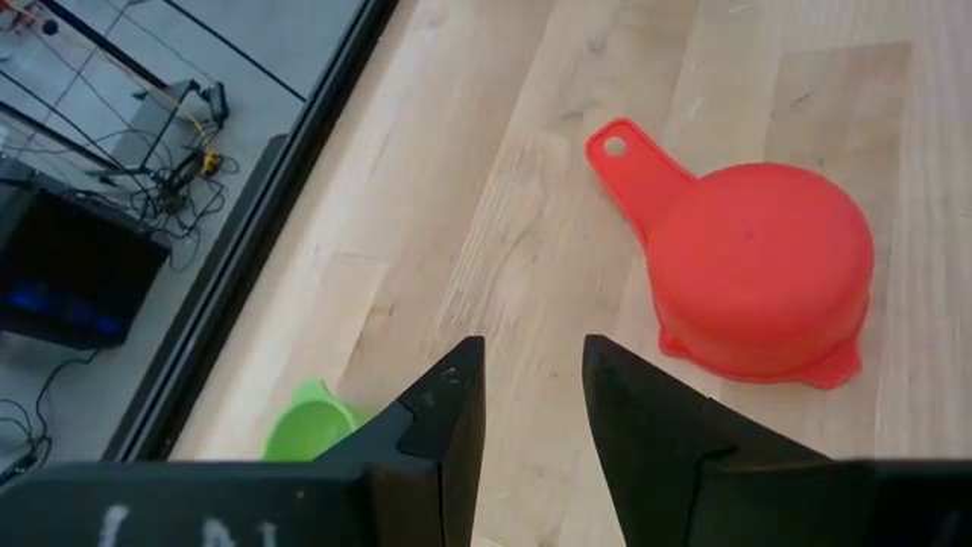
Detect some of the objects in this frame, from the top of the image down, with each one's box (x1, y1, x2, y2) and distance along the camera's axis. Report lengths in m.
red measuring cup: [586, 120, 875, 389]; 0.154 m
tangled black cable: [67, 169, 226, 272]; 2.258 m
black computer tower: [0, 182, 169, 349]; 1.840 m
tangled black cable: [0, 349, 100, 466]; 1.922 m
green measuring cup: [263, 380, 366, 462]; 0.234 m

